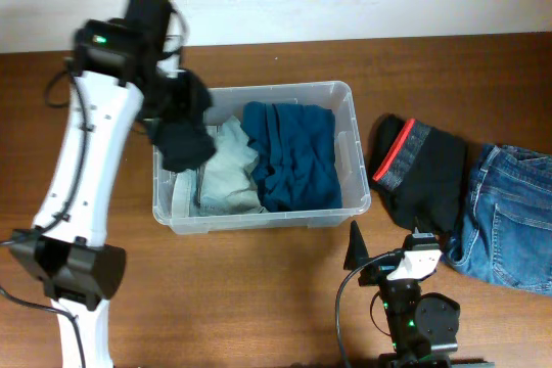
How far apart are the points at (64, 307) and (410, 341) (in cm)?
46.2
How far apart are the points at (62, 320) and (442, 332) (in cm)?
47.7
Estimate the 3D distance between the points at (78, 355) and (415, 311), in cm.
44.3
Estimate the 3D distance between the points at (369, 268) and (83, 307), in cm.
41.5
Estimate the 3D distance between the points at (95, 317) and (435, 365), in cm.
46.8
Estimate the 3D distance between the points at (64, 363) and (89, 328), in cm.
9.7
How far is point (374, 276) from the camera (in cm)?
70.8
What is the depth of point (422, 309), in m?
0.60
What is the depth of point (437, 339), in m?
0.59
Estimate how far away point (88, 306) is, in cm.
54.4
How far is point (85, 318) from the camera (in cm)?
56.5
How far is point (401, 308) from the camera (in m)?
0.68
